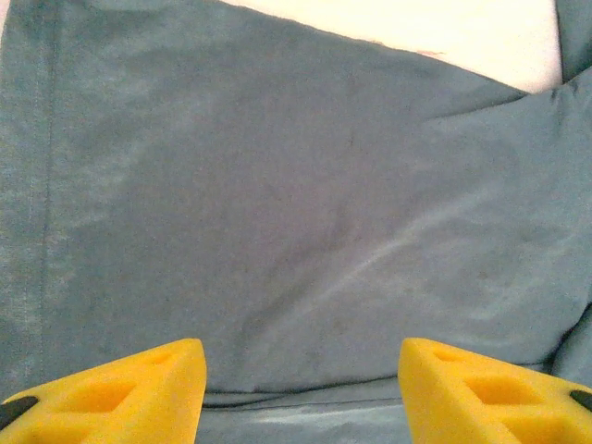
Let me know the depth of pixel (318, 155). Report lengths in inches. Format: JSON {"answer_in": 9.2}
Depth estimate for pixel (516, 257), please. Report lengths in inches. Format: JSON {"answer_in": 12.2}
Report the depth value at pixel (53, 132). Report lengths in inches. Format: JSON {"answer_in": 7.1}
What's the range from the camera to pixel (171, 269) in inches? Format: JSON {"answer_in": 8.2}
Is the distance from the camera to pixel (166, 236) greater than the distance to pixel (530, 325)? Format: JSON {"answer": false}
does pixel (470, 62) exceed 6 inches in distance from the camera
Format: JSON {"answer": true}
